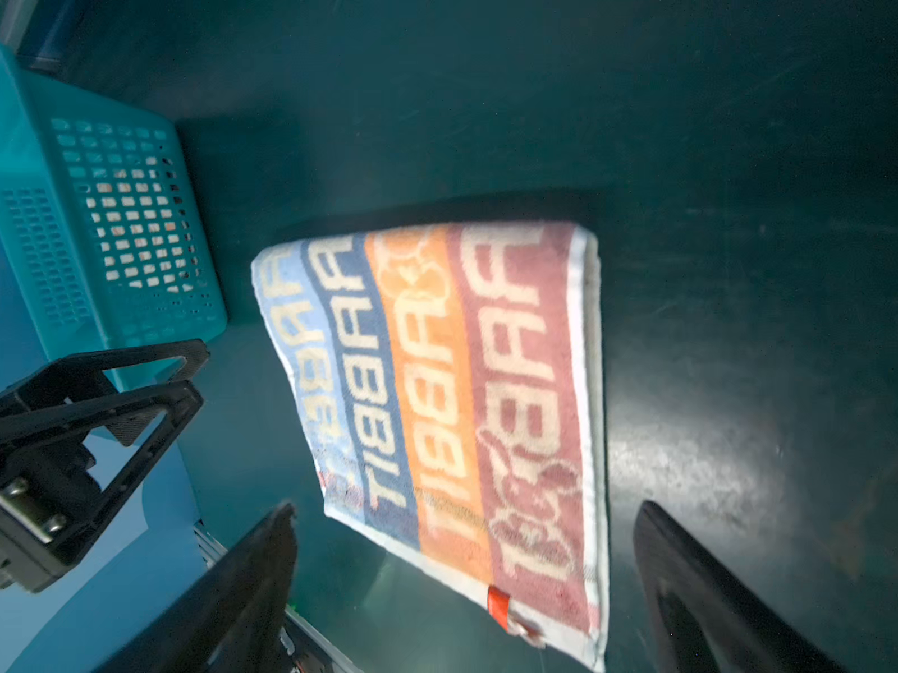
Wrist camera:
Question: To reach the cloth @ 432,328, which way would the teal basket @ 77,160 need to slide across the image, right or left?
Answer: right

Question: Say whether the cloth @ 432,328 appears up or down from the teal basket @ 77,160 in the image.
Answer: down

